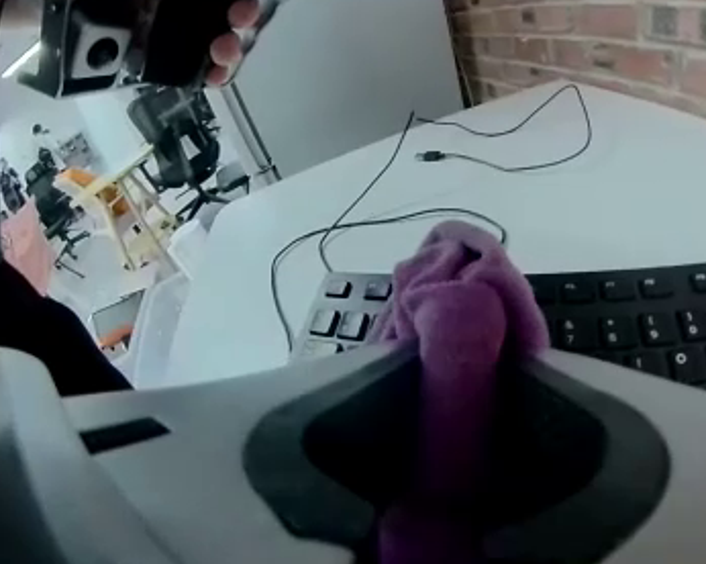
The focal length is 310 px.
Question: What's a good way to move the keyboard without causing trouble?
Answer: Lift it gently with support underneath, and keep its cable from snagging.

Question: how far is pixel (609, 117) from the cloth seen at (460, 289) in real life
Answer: The distance is about 35.9 cm.

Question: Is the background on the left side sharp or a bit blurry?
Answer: A bit blurry

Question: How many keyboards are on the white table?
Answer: One

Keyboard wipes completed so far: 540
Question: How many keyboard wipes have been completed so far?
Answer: 540 wipes

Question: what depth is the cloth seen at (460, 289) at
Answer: The cloth seen at (460, 289) sits about 9.6 cm away.

